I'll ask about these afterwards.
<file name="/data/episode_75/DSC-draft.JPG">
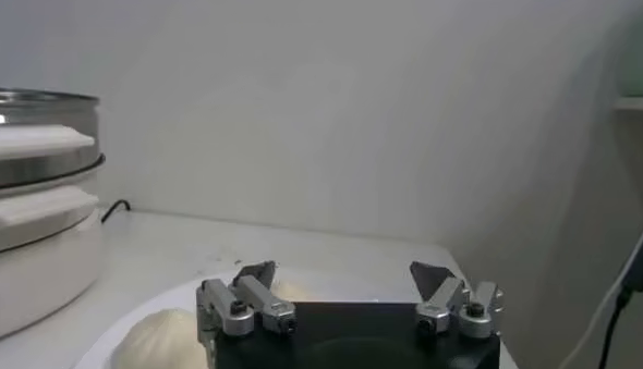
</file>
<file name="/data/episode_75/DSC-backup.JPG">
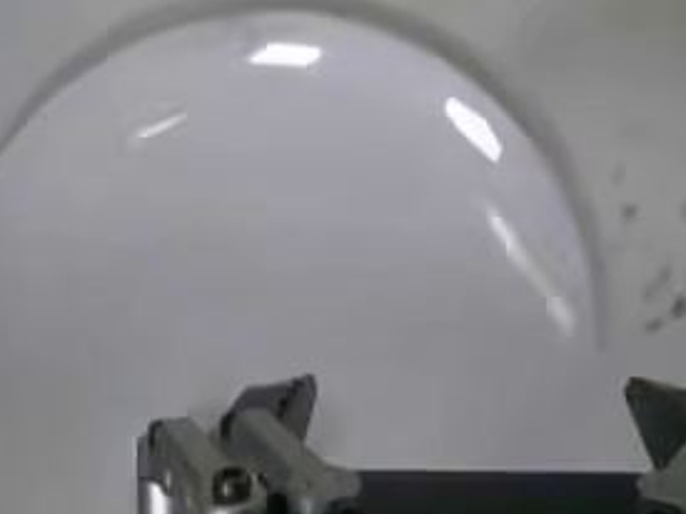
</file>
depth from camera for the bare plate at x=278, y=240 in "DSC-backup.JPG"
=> It's 435 mm away.
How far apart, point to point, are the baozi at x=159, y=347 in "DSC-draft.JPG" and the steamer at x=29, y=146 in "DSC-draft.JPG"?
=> Just about 193 mm.
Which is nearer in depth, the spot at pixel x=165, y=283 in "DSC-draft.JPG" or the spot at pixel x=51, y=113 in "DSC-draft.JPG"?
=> Looks like the spot at pixel x=51, y=113 in "DSC-draft.JPG".
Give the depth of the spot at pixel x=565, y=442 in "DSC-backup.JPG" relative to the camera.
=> I'd say 439 mm.
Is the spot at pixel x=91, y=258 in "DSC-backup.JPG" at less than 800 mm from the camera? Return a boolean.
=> true
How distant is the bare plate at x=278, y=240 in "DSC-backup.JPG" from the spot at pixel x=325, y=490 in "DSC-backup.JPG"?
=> About 284 mm.
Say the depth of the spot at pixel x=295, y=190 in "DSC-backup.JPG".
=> About 436 mm.
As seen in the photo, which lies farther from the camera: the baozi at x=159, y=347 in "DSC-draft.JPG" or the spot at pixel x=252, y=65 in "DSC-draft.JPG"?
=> The spot at pixel x=252, y=65 in "DSC-draft.JPG" is farther.
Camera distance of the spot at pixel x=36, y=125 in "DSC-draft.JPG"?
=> Its depth is about 314 mm.
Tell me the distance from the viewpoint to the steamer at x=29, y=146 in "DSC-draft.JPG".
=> Somewhere near 291 mm.
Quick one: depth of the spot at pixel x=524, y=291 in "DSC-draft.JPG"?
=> 638 mm or so.
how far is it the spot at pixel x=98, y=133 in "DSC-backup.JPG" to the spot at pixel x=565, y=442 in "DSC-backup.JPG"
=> 291 mm or so.
